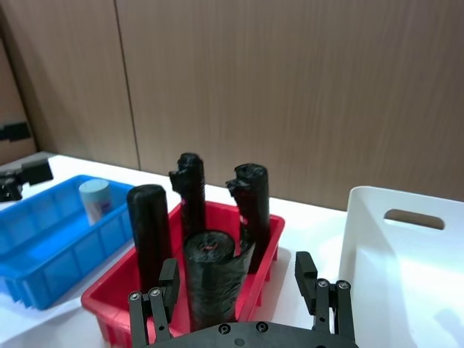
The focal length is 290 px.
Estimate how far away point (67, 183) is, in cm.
54.5
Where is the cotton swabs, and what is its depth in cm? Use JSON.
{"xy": [96, 201], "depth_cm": 49.3}
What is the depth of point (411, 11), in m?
0.422
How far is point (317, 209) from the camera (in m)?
0.597
